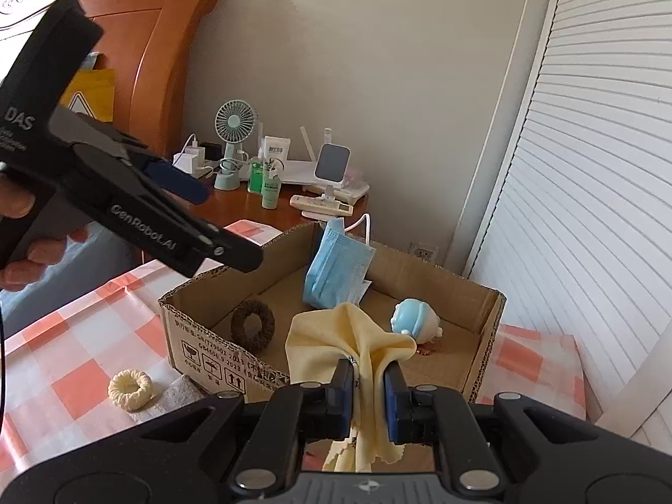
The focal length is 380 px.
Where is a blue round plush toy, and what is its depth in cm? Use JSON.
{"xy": [414, 322], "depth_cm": 37.5}
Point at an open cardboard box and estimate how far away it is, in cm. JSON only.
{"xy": [198, 340], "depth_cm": 26.7}
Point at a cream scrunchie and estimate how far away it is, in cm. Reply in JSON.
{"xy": [129, 388], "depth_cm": 27.2}
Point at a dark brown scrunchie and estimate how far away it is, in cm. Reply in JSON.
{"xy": [253, 324], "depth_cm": 36.4}
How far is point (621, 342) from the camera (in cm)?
38.5
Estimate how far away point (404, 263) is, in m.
0.448
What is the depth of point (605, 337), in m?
0.422
